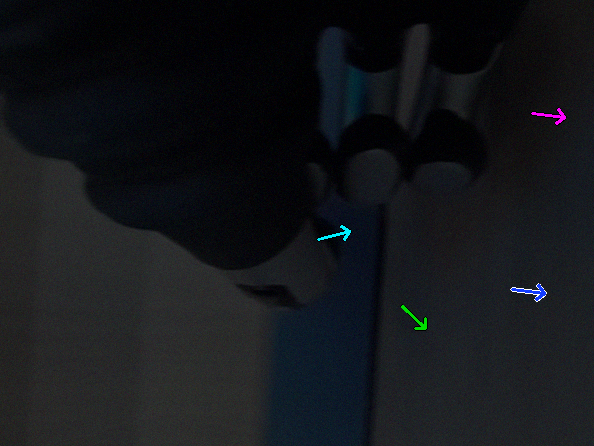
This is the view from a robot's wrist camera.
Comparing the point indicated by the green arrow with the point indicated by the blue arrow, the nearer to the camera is the point indicated by the blue arrow.
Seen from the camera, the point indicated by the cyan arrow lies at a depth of 19 centimetres.
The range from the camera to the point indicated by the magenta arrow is 10 centimetres.
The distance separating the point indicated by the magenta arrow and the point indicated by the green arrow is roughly 9 centimetres.
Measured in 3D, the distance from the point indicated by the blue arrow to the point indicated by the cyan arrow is 10 centimetres.
